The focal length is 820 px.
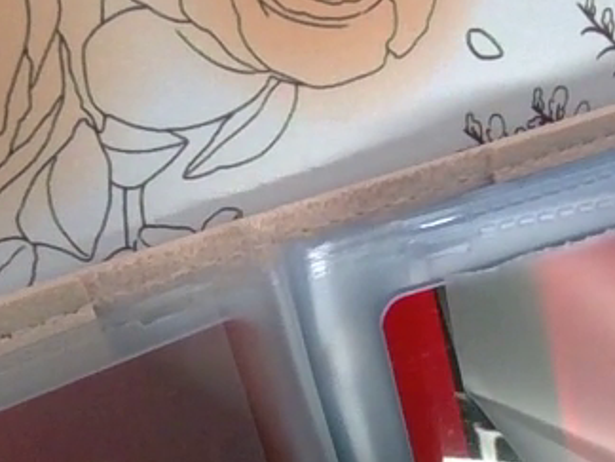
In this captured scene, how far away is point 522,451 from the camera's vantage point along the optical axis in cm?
8.8

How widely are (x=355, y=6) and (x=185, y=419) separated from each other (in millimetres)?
45

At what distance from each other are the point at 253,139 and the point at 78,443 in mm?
34

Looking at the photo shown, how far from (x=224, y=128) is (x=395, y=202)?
1.9cm

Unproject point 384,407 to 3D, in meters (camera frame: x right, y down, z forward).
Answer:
(0.008, 0.019, 0.085)

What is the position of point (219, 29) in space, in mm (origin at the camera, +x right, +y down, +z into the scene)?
(-8, -19, 81)

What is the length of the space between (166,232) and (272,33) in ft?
0.072

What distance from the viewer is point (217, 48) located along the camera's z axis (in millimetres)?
81

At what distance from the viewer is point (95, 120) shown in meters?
0.079

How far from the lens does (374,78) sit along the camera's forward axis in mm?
86

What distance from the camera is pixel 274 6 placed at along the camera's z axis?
3.22 inches

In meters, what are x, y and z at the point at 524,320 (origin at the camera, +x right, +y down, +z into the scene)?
(0.023, 0.010, 0.086)

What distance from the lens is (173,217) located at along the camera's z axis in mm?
82

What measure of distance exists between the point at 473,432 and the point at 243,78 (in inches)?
1.72

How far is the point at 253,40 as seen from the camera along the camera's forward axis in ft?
0.269

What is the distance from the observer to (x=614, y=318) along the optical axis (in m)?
0.089

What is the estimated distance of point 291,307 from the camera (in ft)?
0.275

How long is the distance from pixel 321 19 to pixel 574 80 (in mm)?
31
